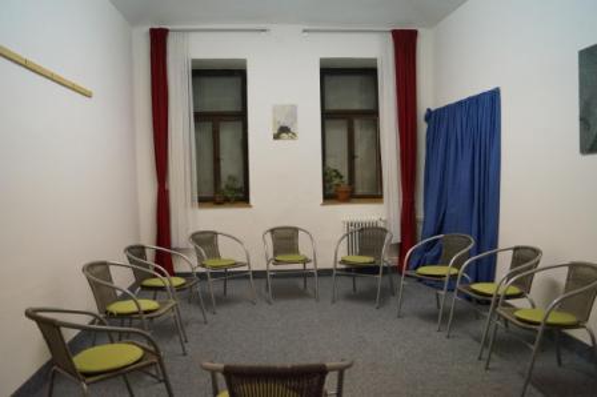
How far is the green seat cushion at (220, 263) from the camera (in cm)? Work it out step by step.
Edges: (204, 263), (235, 263)
Actual size ≈ 33.5 cm
Apparent size = 235 - 204 = 31 px
Focal length ≈ 450 px
Depth = focal length × actual size / apparent size = 450 × 33.5 / 31 = 486.3 cm
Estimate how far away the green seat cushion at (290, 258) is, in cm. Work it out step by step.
Edges: (274, 258), (309, 259)
Actual size ≈ 38.4 cm
Apparent size = √((309 - 274)² + (259 - 258)²) = 35 px
Depth = focal length × actual size / apparent size = 450 × 38.4 / 35 = 493.7 cm
